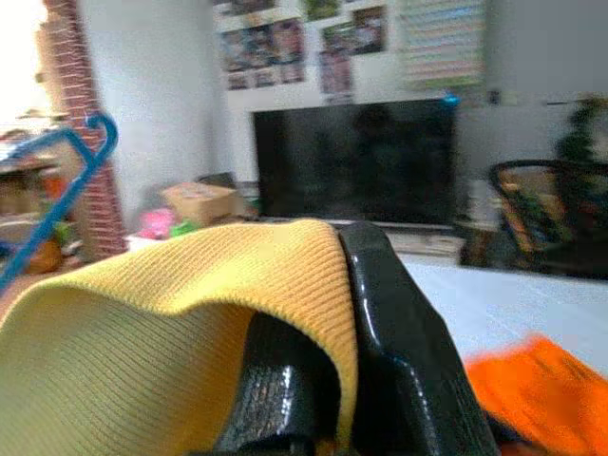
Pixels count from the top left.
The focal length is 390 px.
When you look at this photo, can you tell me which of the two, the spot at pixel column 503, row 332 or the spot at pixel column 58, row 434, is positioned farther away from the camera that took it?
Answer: spot at pixel column 503, row 332
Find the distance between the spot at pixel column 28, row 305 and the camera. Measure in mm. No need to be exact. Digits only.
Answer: 90
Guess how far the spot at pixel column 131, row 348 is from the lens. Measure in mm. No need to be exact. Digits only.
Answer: 91
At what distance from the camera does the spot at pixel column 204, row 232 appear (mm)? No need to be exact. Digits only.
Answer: 84
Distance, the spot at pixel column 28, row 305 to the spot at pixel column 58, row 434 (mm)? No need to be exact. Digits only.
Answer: 32
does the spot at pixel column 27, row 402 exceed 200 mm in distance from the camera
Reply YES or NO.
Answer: NO
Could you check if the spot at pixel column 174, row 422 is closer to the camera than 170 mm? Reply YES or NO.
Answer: YES
